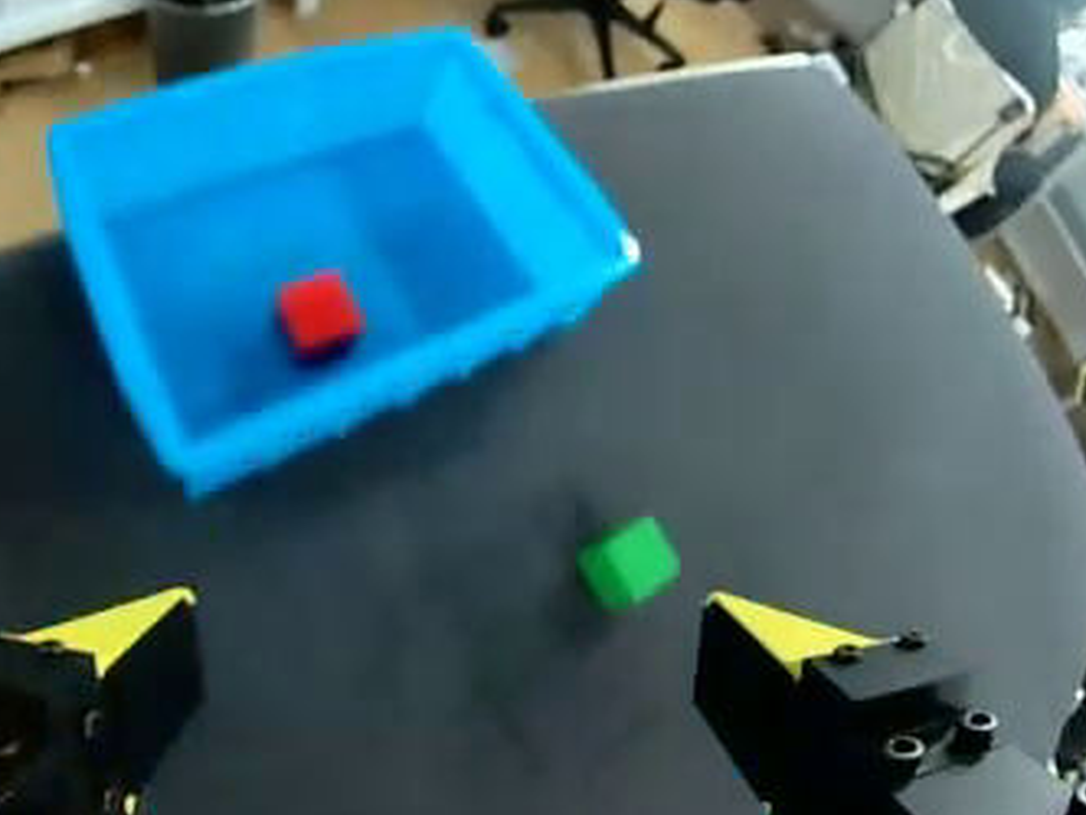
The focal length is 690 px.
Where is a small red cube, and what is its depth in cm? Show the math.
Pixel: (322, 315)
Edge pixels: (304, 278), (335, 354)
Apparent span = sqrt((335 - 304)**2 + (354 - 278)**2) = 82 px
Actual span ~ 3.6 cm
Depth = focal length * actual span / apparent span = 690 * 3.6 / 82 = 30.3 cm
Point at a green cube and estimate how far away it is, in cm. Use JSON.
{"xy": [632, 561], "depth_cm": 29.2}
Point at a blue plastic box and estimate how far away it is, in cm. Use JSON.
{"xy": [387, 162], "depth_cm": 38.3}
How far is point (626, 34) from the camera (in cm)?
181.7
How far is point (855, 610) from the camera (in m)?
0.349
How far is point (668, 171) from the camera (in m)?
0.464
